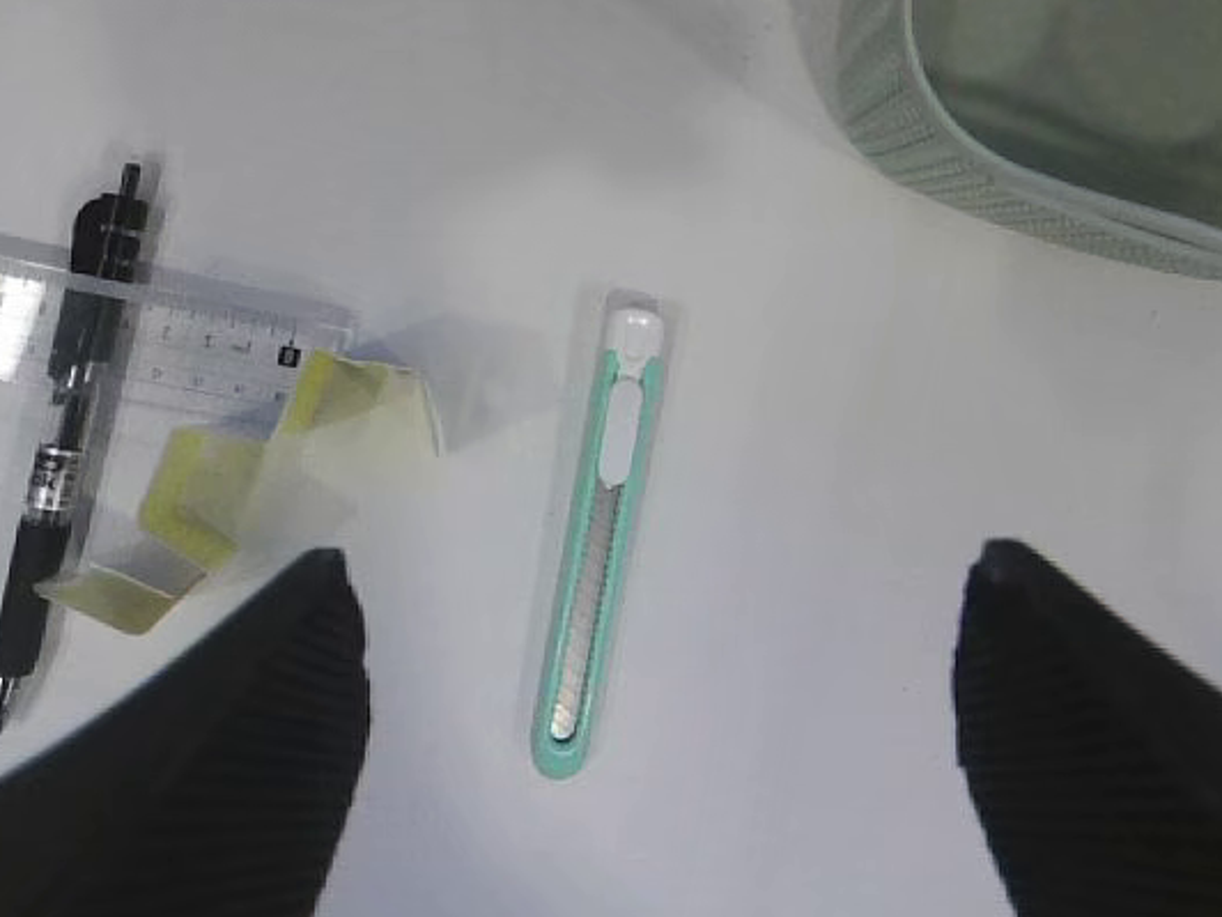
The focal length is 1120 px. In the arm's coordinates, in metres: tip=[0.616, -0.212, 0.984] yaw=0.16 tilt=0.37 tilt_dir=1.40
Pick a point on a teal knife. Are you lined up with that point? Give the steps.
Teal knife: at (598, 545)
Spot straight below the gripper: (554, 382)
Error right in the picture: about 0.011 m
Error up in the picture: about -0.043 m
Picture right, in the arm's axes = (cos(yaw), sin(yaw)) = (cos(0.16), sin(0.16)) = (0.987, 0.159)
Picture up, in the arm's axes = (-sin(yaw), cos(yaw)) = (-0.159, 0.987)
Move = error right * picture right + error up * picture up = 0.011 * (0.987, 0.159) + (-0.043) * (-0.159, 0.987) = (0.018, -0.041) m
Goal = tip + move = (0.616, -0.212) + (0.018, -0.041) = (0.634, -0.253) m
Distance to move = sqrt(0.018^2 + (-0.041)^2) = 0.045 m
Lined up (within 0.02 m)? 0.045 >= 0.02, so no
